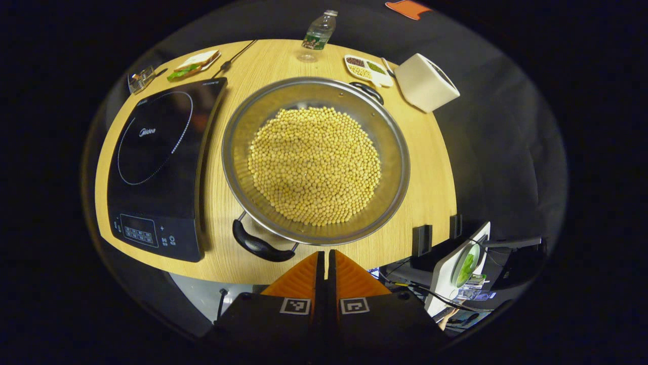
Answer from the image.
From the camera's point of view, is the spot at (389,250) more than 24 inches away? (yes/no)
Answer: no
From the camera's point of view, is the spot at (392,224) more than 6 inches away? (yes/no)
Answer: yes
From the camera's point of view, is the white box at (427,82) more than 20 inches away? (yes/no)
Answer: no
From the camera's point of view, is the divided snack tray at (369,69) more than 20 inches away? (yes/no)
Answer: no
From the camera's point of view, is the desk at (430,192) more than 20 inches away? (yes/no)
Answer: no
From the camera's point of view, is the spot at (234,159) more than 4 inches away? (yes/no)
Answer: yes
